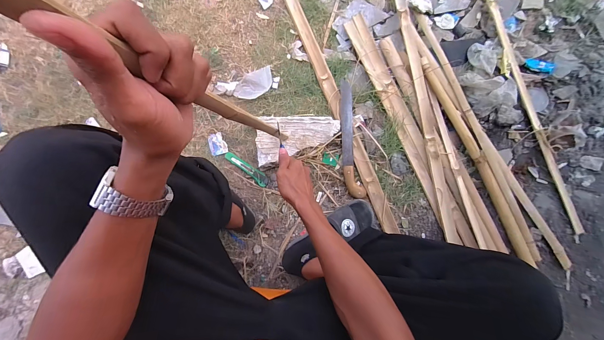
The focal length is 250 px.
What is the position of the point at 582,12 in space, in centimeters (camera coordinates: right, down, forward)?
(86.8, -48.8, 78.7)

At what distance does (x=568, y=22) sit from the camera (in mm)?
778

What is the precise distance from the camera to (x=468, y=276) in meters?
0.334

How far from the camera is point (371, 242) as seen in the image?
50.0 cm

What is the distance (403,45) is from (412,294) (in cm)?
68.1

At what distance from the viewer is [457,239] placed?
2.184ft

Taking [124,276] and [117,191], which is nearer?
[117,191]

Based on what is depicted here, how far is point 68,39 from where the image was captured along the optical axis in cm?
10.6

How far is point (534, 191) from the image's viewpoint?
0.712 m

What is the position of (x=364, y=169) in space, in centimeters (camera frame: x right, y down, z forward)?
(17.2, 0.0, 70.4)

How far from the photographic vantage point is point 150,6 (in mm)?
759

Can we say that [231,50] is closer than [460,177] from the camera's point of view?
No

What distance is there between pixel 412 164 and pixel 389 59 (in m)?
0.309

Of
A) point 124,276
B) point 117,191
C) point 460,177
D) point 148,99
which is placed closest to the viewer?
point 148,99

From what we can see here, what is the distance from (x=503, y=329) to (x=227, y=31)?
89.4 cm

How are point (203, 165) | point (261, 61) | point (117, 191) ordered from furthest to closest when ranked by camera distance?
point (261, 61) > point (203, 165) > point (117, 191)

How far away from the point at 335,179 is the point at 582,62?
830 millimetres

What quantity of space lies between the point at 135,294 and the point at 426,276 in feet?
1.176

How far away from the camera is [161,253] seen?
288 millimetres

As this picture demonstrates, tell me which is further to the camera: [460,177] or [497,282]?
[460,177]

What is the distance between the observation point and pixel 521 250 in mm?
669

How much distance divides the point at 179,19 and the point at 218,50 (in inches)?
5.76

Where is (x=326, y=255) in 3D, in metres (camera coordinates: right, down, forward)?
(0.035, 0.123, 0.365)
